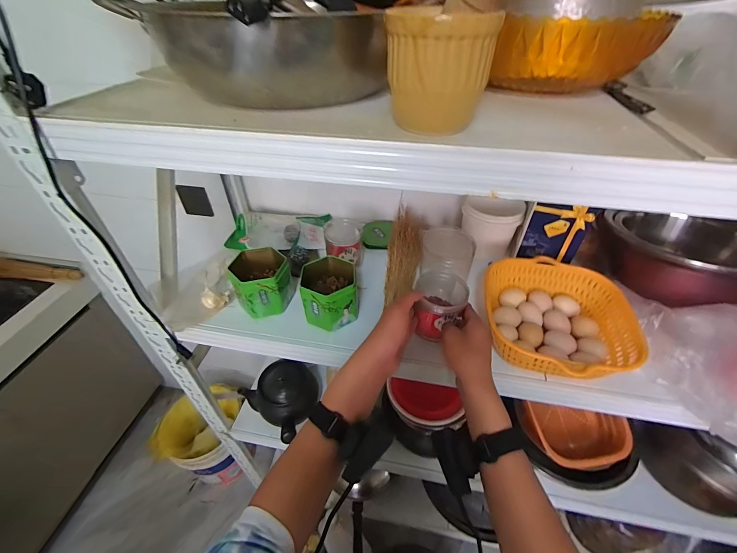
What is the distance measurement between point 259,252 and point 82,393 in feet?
3.49

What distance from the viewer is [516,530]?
12.76 inches

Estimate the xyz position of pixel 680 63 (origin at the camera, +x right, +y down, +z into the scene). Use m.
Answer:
(0.381, -0.260, 0.401)

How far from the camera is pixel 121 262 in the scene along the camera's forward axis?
507 mm

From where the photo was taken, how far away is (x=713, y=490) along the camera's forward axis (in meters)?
0.70

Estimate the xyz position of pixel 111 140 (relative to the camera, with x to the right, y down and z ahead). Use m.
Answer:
(-0.278, -0.147, 0.355)

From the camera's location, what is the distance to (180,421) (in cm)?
122.3

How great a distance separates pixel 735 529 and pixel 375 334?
0.99 m

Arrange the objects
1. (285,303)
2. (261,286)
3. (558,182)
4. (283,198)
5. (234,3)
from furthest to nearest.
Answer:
(283,198) → (285,303) → (261,286) → (558,182) → (234,3)

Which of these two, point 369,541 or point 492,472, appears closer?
point 492,472

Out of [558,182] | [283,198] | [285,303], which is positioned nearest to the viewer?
[558,182]

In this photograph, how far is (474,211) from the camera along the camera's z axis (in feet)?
2.26

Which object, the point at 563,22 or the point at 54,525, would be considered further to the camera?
the point at 54,525

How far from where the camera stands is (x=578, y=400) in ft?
1.79

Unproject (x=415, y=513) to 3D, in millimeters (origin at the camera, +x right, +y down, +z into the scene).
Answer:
(162, 809, 1120)

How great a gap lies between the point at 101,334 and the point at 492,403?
136.7 centimetres

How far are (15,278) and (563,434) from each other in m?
1.72

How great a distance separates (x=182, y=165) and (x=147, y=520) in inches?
58.19

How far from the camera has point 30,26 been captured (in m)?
0.35

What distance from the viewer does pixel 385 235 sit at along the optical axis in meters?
0.79

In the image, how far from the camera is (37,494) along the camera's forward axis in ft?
3.32

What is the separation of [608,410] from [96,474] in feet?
5.50

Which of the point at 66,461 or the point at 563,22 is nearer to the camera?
the point at 563,22
